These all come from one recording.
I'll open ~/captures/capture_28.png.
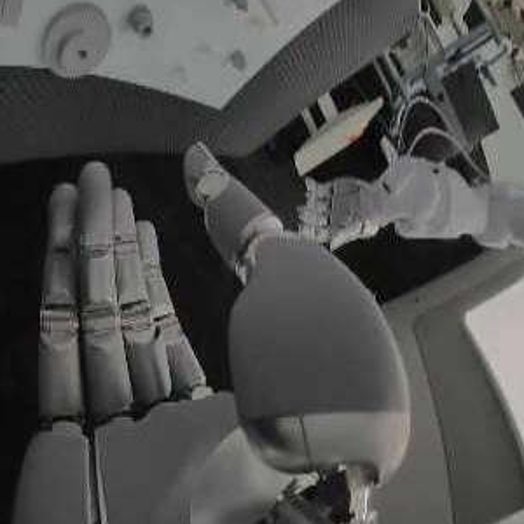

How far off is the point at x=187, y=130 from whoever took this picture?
I'd say 41.0 centimeters.

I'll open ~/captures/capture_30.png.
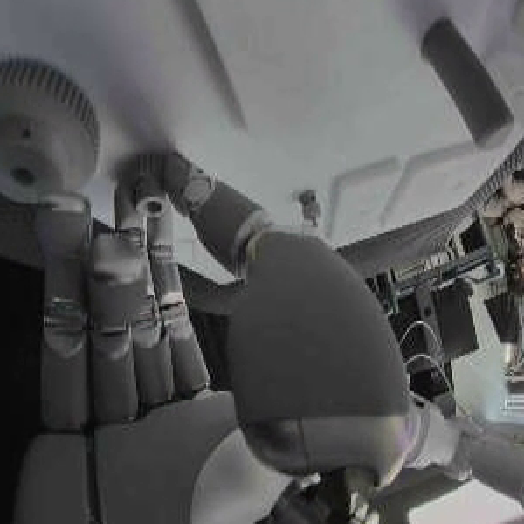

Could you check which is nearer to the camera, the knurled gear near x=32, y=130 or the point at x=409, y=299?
The knurled gear near x=32, y=130, by the look of it.

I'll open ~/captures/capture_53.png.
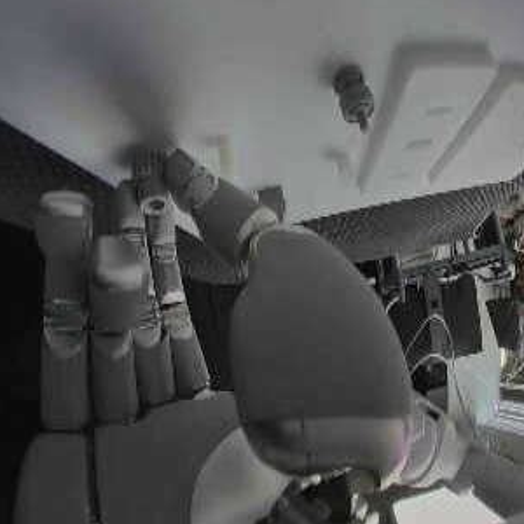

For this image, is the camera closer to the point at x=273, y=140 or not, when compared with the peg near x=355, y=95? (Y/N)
N

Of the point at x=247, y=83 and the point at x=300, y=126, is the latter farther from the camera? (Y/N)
Y

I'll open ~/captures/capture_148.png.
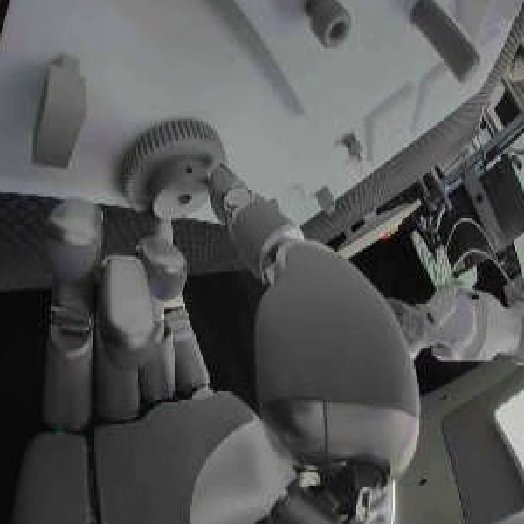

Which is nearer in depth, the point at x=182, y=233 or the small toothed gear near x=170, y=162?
The small toothed gear near x=170, y=162 is closer.

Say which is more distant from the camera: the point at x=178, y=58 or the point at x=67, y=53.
The point at x=178, y=58.

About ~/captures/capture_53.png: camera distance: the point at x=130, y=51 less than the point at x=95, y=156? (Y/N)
Y

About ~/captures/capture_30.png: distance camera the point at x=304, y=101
8.9 centimeters.

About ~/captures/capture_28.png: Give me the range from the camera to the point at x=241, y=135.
The depth is 61.7 centimeters.

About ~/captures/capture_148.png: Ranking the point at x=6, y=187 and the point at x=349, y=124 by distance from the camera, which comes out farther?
The point at x=349, y=124 is farther.

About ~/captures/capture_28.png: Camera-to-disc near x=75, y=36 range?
It's about 11.7 centimeters away.

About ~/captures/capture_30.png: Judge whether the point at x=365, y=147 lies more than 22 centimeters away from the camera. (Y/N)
N

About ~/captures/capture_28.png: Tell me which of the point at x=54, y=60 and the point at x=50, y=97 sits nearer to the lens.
It's the point at x=54, y=60.

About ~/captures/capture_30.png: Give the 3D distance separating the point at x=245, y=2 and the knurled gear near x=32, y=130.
About 7.4 centimeters apart.

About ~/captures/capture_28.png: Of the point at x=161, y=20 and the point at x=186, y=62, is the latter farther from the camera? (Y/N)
Y

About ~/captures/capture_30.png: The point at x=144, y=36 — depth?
Somewhere near 5.4 centimeters.

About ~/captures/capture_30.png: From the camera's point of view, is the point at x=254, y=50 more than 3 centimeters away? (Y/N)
Y

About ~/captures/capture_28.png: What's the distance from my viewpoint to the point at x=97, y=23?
Somewhere near 12.2 centimeters.

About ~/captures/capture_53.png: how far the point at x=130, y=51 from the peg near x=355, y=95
roughly 8.2 centimeters

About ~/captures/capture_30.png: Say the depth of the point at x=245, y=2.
Estimated at 4.8 centimeters.

